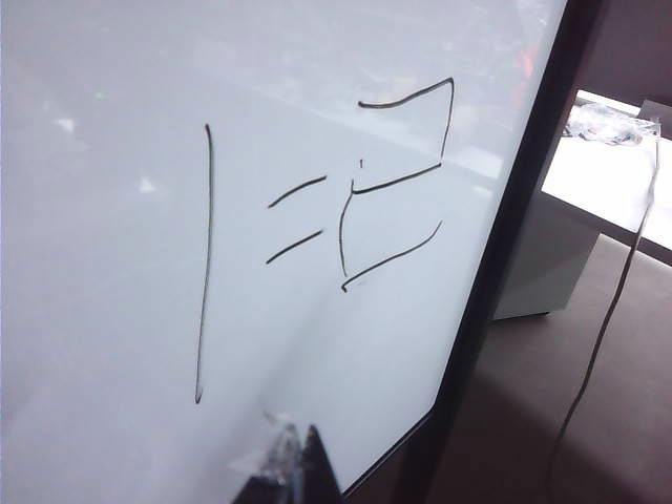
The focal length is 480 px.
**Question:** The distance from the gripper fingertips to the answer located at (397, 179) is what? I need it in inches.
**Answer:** ~7.1 inches

